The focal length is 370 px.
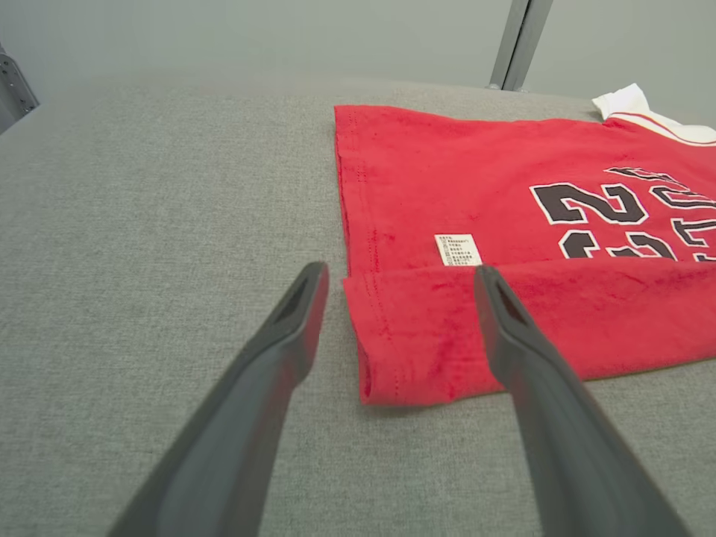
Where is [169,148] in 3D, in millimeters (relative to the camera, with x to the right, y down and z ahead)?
(-147, -95, 293)

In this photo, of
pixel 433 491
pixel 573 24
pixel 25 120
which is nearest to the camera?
pixel 433 491

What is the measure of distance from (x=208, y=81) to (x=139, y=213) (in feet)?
0.680

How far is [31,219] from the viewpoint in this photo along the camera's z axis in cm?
24.4

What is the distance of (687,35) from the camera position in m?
0.627

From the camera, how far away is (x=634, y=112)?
1.091 ft

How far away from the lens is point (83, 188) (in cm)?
26.3

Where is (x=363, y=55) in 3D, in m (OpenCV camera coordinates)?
(0.011, -0.427, 0.708)

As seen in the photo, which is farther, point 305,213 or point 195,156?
point 195,156

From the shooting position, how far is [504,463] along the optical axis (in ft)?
0.538

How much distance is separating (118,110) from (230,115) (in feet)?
0.341

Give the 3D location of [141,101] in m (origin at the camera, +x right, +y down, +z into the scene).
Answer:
(-0.204, -0.158, 0.349)

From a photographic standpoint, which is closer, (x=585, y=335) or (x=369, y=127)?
(x=585, y=335)

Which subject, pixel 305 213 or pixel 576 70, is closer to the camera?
pixel 305 213

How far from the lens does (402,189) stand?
25.8cm

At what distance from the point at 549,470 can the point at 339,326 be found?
0.144 metres

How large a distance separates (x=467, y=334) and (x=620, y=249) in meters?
0.139

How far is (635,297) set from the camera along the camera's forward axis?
0.202 meters

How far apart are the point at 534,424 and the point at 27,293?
0.842 ft

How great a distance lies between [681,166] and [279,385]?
0.402 meters

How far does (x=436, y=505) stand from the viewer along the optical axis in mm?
157

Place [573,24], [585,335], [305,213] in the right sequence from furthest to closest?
[573,24], [305,213], [585,335]

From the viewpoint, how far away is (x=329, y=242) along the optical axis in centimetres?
23.1
